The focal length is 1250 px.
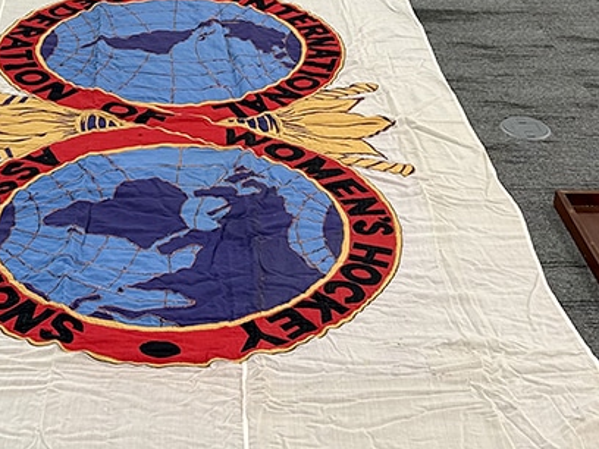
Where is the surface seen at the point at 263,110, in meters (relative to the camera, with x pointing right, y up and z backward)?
(-0.11, 0.33, -3.63)

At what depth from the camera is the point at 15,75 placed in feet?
12.2

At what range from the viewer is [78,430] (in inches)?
95.2

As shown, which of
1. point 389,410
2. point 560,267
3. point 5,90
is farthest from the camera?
point 5,90

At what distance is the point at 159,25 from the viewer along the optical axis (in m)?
4.13

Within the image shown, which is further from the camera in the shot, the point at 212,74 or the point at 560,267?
the point at 212,74

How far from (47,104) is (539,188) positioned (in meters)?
1.39

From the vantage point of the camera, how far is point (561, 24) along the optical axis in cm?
446

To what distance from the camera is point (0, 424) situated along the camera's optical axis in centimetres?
241

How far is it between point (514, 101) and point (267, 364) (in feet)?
5.16

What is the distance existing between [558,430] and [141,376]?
0.83 meters

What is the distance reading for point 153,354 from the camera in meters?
2.63

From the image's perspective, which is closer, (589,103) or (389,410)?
(389,410)

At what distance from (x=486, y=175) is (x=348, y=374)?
0.98 metres

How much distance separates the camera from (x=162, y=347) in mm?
2655

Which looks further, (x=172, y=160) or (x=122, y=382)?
(x=172, y=160)

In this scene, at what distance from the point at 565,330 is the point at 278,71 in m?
1.41

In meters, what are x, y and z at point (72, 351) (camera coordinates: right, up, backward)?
(-0.47, -0.26, -2.62)

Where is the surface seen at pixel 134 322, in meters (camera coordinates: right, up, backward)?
(-0.36, -0.21, -2.73)

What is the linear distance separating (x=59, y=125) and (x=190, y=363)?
1.11 m

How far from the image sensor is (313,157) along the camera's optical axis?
3.41 meters

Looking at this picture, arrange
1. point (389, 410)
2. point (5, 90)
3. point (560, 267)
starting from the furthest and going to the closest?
point (5, 90) → point (560, 267) → point (389, 410)

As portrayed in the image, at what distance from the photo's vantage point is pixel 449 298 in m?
2.89
